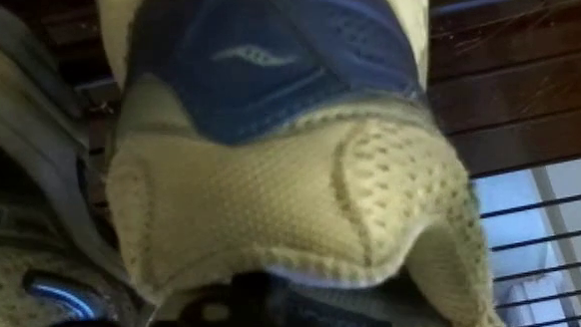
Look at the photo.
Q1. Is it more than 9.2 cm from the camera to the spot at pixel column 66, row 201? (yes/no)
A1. Yes.

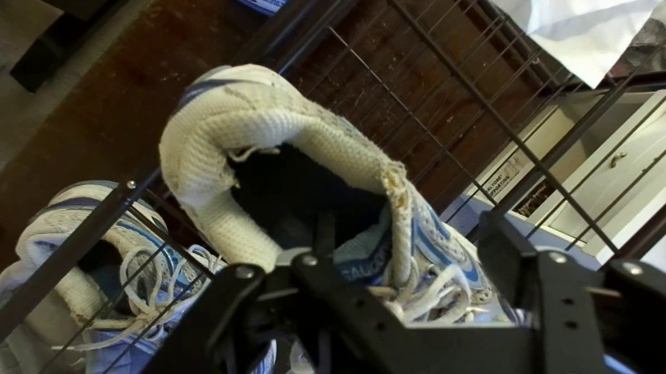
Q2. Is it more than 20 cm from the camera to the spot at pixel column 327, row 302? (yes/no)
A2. No.

